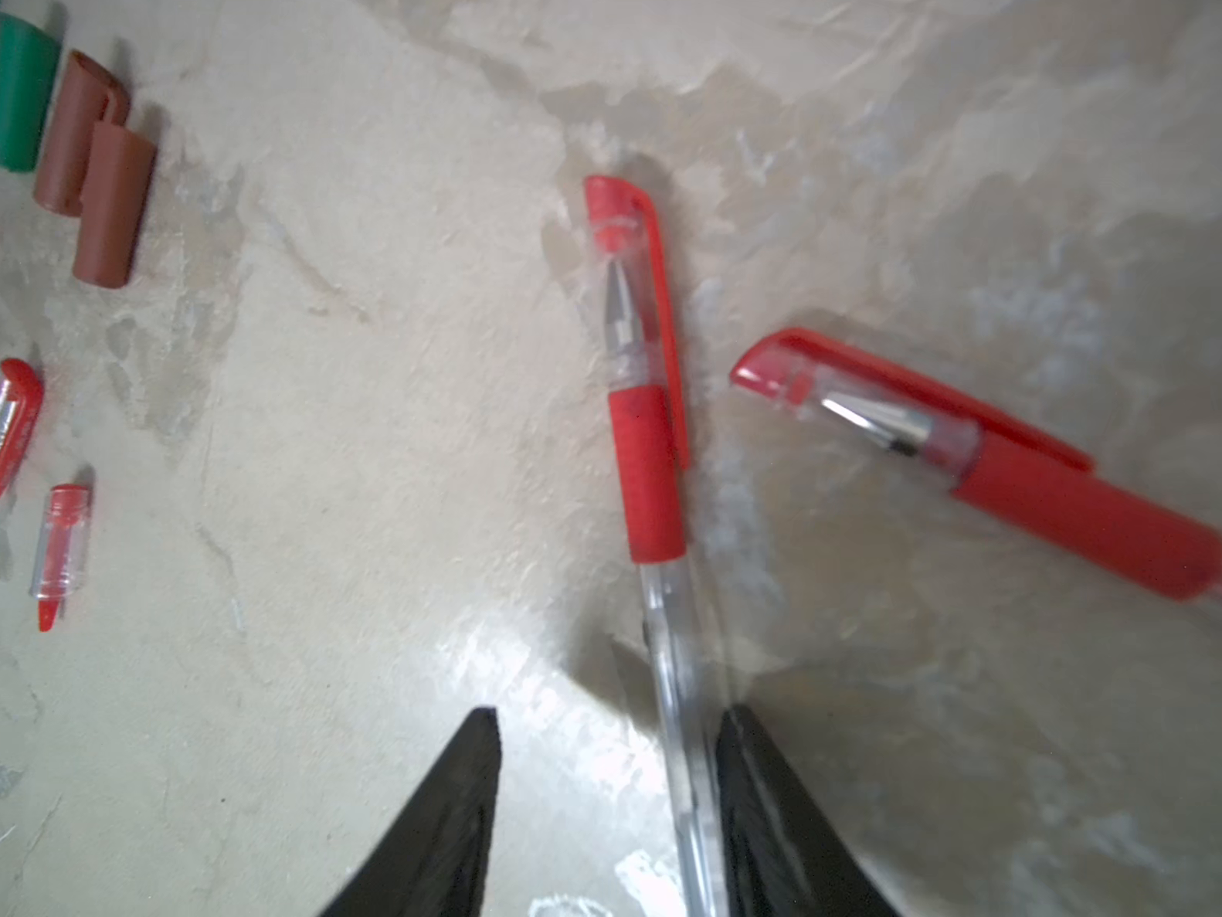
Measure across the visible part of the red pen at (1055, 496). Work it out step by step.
Physical size ~ 1.4 cm
Endpoints: (1036, 535), (1078, 450)
Apparent size = sqrt((1078 - 1036)**2 + (535 - 450)**2) = 95 px
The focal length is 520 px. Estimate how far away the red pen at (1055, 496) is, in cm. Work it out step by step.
Depth = focal length * physical size / apparent size = 520 * 1.4 / 95 = 7.7 cm
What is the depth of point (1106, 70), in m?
0.076
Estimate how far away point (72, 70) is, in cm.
14.6
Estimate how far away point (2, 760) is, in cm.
20.1
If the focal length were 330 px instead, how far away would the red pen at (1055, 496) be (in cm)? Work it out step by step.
Depth = focal length * physical size / apparent size = 330 * 1.4 / 95 = 4.9 cm
